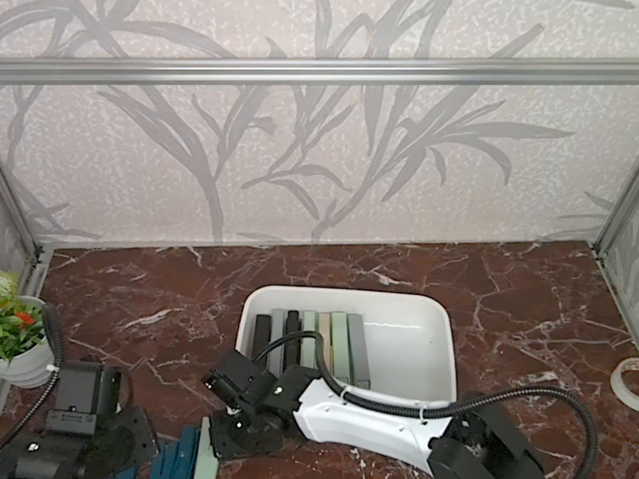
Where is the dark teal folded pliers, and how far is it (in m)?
(167, 465), 0.912 m
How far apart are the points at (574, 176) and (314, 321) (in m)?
0.576
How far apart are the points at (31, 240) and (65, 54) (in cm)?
43.4
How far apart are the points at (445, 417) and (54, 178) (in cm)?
89.2
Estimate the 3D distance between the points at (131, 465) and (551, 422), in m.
0.669
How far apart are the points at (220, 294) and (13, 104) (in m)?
0.482
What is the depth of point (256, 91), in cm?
101.6
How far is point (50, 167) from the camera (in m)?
1.120
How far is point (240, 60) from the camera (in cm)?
96.4
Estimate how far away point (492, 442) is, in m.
0.601
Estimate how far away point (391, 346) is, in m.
1.048
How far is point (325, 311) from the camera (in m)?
1.086
